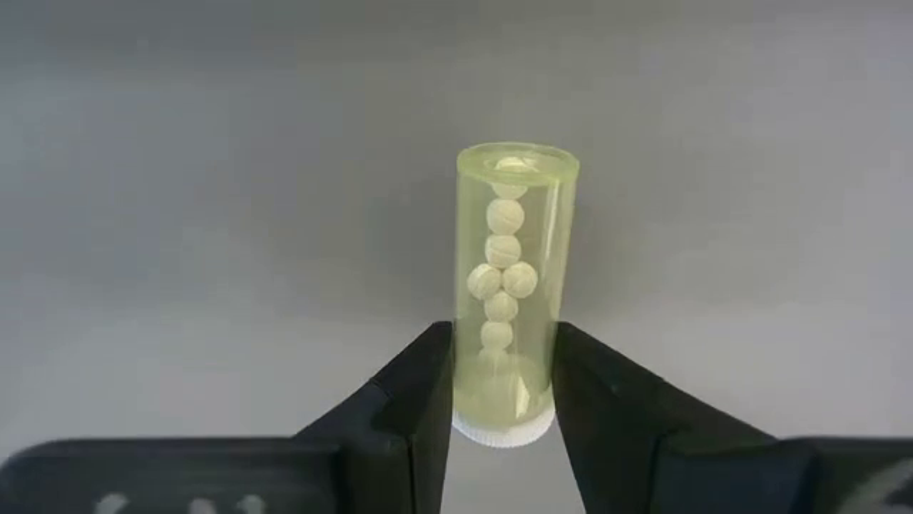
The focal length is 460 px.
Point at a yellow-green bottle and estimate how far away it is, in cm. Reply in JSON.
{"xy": [509, 271], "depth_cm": 9.3}
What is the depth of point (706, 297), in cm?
12.5
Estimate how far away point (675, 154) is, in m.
0.107
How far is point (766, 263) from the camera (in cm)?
12.0
